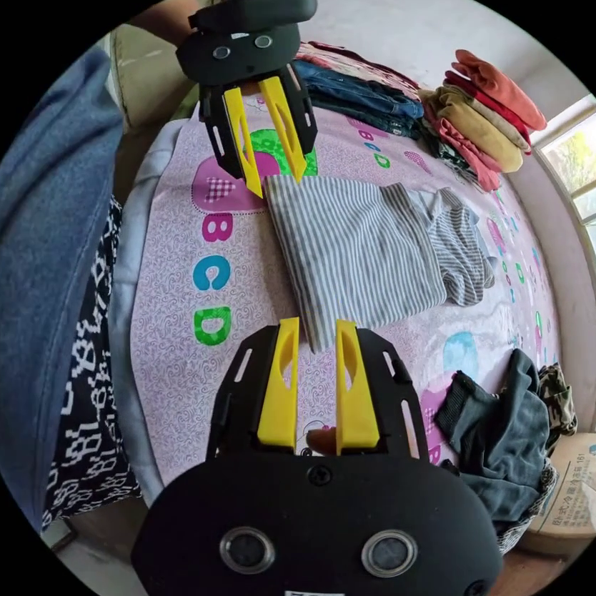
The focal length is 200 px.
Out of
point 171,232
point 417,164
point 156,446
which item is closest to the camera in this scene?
point 156,446

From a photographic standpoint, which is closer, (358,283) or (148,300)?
(148,300)

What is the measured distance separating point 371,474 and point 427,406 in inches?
12.81

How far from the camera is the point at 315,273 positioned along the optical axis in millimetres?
239

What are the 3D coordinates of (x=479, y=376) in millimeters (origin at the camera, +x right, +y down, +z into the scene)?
(405, 165, 310)

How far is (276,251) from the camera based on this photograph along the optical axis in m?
0.259

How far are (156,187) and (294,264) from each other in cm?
24.1

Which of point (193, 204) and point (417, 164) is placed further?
point (417, 164)

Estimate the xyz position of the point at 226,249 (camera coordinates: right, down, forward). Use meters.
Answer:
(-0.089, -0.062, 0.244)

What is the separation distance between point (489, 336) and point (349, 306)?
1.401ft

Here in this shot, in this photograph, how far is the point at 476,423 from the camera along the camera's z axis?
267 mm

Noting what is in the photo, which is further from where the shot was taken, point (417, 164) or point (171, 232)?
point (417, 164)

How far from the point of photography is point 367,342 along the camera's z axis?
0.094 metres

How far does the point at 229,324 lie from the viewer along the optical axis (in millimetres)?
219

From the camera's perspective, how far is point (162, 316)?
0.202m

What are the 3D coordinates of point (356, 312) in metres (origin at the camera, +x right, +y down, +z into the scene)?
(0.075, 0.018, 0.249)

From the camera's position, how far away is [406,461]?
0.039 metres

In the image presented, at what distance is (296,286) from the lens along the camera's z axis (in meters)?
0.235

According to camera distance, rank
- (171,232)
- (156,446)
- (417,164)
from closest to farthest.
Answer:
(156,446), (171,232), (417,164)

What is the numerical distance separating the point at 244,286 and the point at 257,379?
17.6 centimetres

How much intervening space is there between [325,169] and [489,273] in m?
0.415

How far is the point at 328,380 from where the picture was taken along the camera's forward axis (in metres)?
0.235

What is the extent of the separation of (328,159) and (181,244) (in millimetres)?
297
